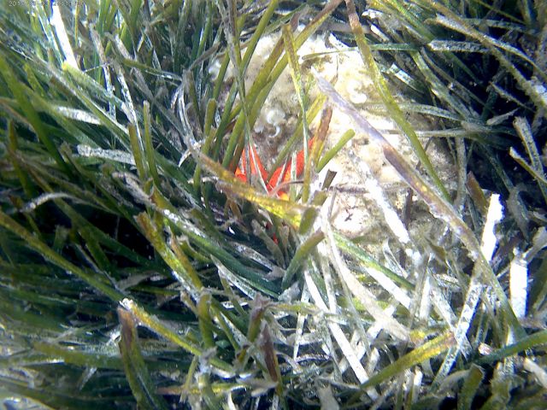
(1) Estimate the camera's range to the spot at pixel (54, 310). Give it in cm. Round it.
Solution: ~32 centimeters.
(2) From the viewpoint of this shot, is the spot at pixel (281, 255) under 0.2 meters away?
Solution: No.
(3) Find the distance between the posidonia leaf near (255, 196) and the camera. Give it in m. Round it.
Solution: ~0.25 meters.
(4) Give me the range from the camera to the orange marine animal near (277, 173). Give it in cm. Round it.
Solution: ~37 centimeters.
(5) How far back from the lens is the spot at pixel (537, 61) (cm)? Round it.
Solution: ~33 centimeters.
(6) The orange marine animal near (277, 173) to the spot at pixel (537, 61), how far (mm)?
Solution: ~206 millimeters.
